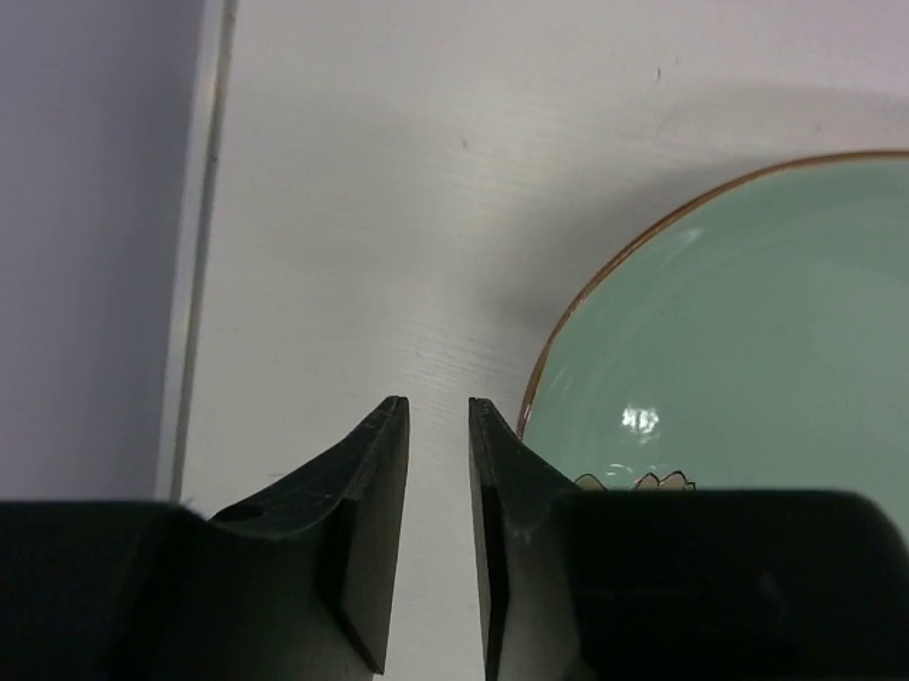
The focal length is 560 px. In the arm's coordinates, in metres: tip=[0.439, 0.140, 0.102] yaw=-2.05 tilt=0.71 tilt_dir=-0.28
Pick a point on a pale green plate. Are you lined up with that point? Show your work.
Pale green plate: pixel (739, 327)
Where the gripper would land, going straight down: (480, 346)
Gap right in the picture ≈ 0.100 m
Gap up in the picture ≈ 0.011 m
Picture right, in the arm's axes = (cos(yaw), sin(yaw)) = (cos(-2.05), sin(-2.05)) = (-0.461, -0.887)
Picture up, in the arm's axes = (-sin(yaw), cos(yaw)) = (0.887, -0.461)
Move = gap right × picture right + gap up × picture up = 0.100 × (-0.461, -0.887) + 0.011 × (0.887, -0.461) = (-0.036, -0.094) m
Target = tip + move = (0.439, 0.140) + (-0.036, -0.094) = (0.403, 0.046) m
Distance to move = √((-0.036)² + (-0.094)²) = 0.101 m
Lined up (within 0.02 m)? 0.101 ≥ 0.02, so no
